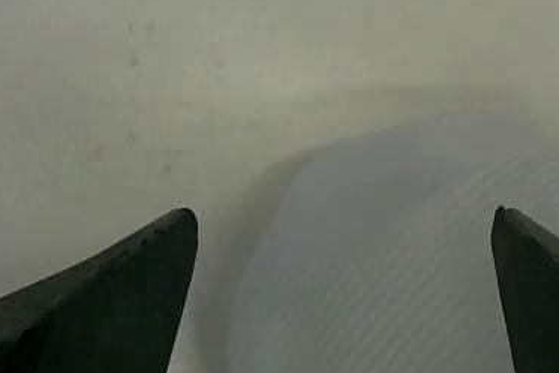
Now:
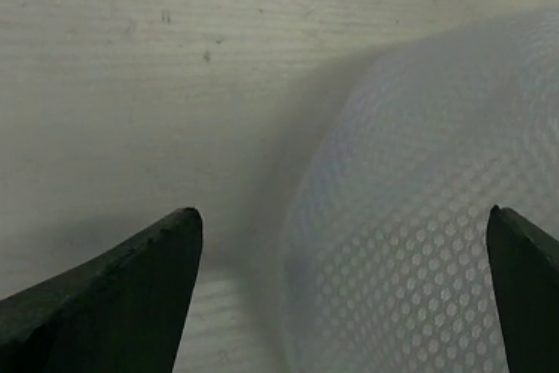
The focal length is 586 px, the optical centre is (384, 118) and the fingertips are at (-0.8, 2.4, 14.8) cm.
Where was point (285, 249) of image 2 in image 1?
[238, 326]
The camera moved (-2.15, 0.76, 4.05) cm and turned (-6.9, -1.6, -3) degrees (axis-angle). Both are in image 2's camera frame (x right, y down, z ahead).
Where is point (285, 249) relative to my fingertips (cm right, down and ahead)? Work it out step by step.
Same point in image 1: (238, 326)
Lens distortion: small
Corrected for the turn = (238, 326) rotated by (6.9, 1.6, 3) degrees = (251, 241)
Parallax in x = 251 - 285 = -34 px
Pixels from centre = 251 - 384 = -133 px
Depth = (focal length * move right - pixels from centre * move ahead) / parallax = (586 * (-2.15) - (-133) * 4.05) / (-34) = (-1259.9 - (-538.65)) / (-34) = -721.25 / (-34) = 21.2 cm
Right of the camera = (x - centre x) * depth / focal length = (285 - 384) * 21.2 / 586 = -3.6 cm
Down from the camera = (y - centre y) * depth / focal length = (249 - 118) * 21.2 / 586 = 4.7 cm
From the fingertips = (right, down, depth) - fingertips = (-3.6, 4.7, 21.2) - (-0.8, 2.4, 14.8) = (-2.8, 2.3, 6.4) cm
Between the fingers? no
